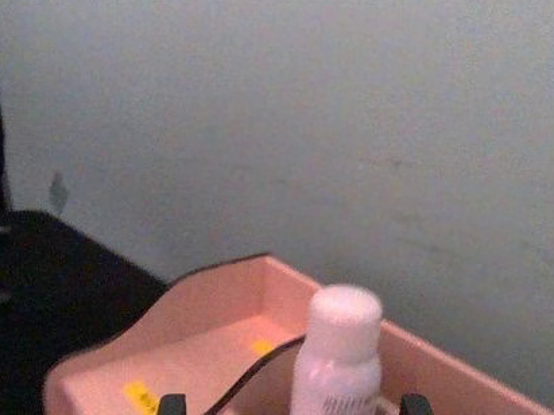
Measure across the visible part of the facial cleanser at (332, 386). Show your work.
Physical span ≈ 4.3 cm
Endpoints: (292, 381), (379, 393)
Span in the image = √((379 - 292)² + (393 - 381)²) = 88 px
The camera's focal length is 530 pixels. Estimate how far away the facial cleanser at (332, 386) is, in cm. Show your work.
Depth = focal length × physical span / span in the image = 530 × 4.3 / 88 = 25.9 cm
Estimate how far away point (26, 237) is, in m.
0.800
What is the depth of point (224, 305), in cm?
43.0
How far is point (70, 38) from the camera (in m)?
0.725
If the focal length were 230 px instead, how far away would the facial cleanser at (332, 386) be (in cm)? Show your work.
Depth = focal length × physical span / span in the image = 230 × 4.3 / 88 = 11.2 cm
